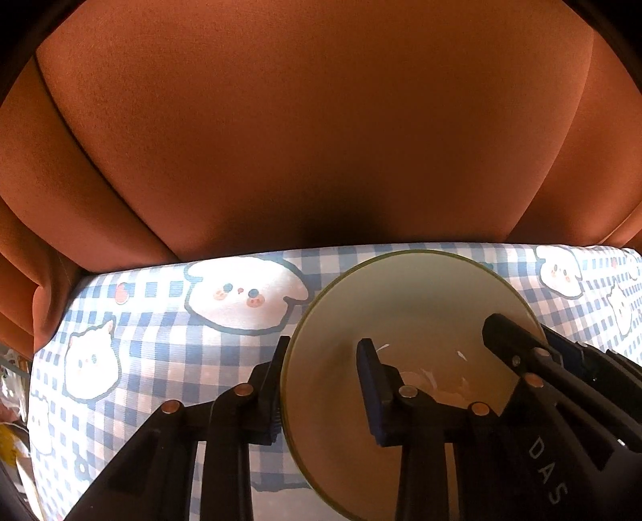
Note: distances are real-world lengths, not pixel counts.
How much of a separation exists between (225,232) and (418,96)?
168 millimetres

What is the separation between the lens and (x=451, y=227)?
198 millimetres

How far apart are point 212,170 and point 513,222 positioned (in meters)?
0.267

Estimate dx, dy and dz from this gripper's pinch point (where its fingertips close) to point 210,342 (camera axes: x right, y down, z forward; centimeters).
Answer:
(-8.3, 1.1, 3.2)

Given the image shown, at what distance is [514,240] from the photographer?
208mm

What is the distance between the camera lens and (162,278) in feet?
0.629

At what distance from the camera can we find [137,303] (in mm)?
179

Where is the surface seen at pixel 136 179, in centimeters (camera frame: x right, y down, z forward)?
(-12.6, -6.8, 12.0)

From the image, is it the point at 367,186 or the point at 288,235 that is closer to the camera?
the point at 367,186

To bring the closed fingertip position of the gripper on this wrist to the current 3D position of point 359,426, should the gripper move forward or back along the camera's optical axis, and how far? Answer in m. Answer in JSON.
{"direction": "back", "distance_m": 0.026}

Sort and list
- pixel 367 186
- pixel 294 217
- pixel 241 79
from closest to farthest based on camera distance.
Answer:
pixel 241 79, pixel 367 186, pixel 294 217

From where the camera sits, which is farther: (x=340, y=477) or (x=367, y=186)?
(x=367, y=186)

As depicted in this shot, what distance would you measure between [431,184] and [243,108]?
13.4 cm

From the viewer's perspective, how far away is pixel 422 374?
121 millimetres

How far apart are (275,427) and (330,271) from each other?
0.451ft

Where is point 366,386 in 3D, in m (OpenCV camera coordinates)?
(0.016, 0.039, 0.085)

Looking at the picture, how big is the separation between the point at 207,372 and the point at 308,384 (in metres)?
0.098

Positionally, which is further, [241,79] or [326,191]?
[326,191]

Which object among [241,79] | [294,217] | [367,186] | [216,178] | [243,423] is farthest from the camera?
[294,217]

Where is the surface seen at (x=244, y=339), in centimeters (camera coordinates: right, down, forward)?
(-5.6, 4.2, 16.5)

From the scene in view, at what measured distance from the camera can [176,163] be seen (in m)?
0.121

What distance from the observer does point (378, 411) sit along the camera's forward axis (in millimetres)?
68

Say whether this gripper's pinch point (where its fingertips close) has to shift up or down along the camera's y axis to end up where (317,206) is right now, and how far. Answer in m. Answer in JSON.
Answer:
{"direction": "up", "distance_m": 0.088}

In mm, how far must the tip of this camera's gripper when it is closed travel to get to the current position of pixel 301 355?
39

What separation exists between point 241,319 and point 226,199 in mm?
87

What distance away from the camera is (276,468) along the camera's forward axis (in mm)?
117

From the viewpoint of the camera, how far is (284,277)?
19.2 centimetres
